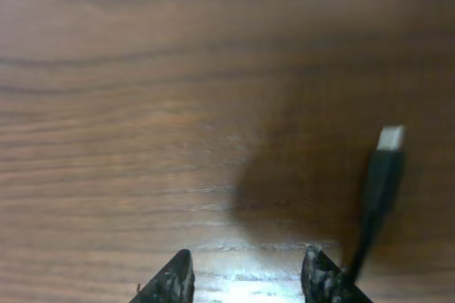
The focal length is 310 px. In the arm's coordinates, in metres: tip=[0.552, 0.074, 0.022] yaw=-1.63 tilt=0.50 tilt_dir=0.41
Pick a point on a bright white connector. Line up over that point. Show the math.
Bright white connector: at (391, 137)
Going straight down, the gripper lands at: (260, 257)
Error right in the picture ~ 0.048 m
Error up in the picture ~ 0.046 m
Picture right, in the arm's axes = (cos(yaw), sin(yaw)) = (cos(-1.63), sin(-1.63)) = (-0.059, -0.998)
Picture up, in the arm's axes = (-sin(yaw), cos(yaw)) = (0.998, -0.059)
Move = error right * picture right + error up * picture up = 0.048 * (-0.059, -0.998) + 0.046 * (0.998, -0.059) = (0.043, -0.051) m
New position = tip + move = (0.552, 0.074) + (0.043, -0.051) = (0.595, 0.023) m
Length of the move = sqrt(0.043**2 + (-0.051)**2) = 0.067 m
Lined up before the move (within 0.02 m)? 0.067 >= 0.02, so no
